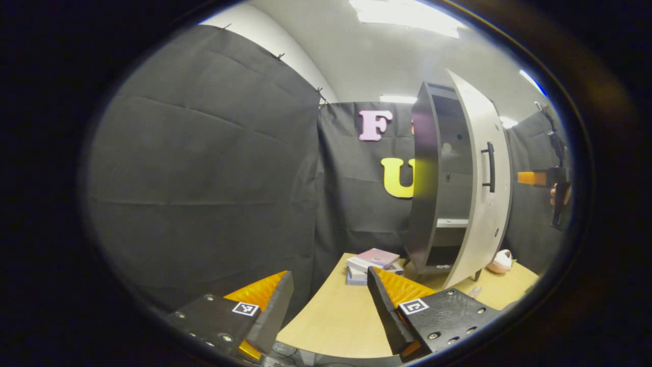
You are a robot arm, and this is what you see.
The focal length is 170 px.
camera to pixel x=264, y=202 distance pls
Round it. 77 cm
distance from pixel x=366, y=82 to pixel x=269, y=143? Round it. 267 cm
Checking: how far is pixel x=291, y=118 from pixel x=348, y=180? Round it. 64 cm
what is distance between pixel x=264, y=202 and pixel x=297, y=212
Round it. 29 cm
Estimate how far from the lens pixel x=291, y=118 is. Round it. 97 cm
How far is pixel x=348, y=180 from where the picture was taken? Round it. 116 cm
